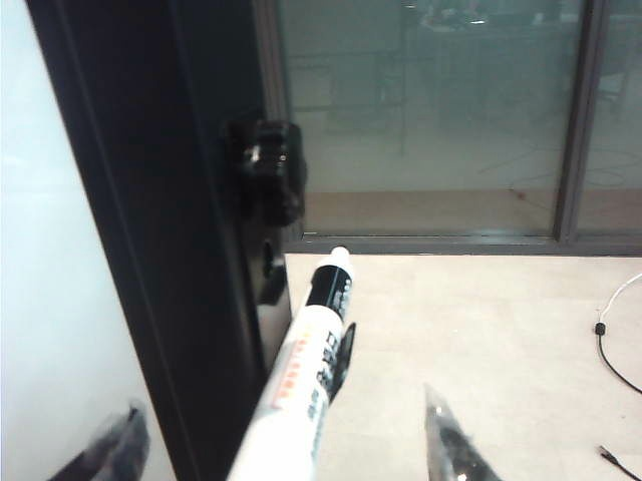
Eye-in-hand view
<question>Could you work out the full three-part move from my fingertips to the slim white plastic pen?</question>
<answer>Move the gripper 0.4 cm to the right, 0.5 cm up and 0.3 cm forward.</answer>
